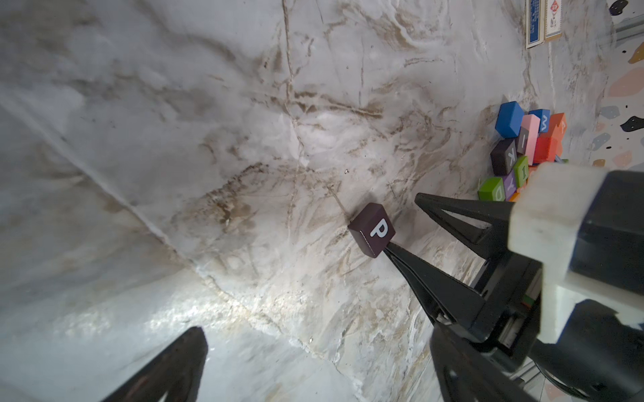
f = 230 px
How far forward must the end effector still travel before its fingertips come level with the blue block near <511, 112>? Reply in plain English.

Close to 8.8 inches.

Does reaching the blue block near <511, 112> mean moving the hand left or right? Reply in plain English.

It's right for the blue block near <511, 112>.

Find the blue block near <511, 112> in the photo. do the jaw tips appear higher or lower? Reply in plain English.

In the photo, the jaw tips appear lower than the blue block near <511, 112>.

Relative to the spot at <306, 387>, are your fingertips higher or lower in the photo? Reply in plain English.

In the photo, the fingertips appear higher than the spot at <306, 387>.

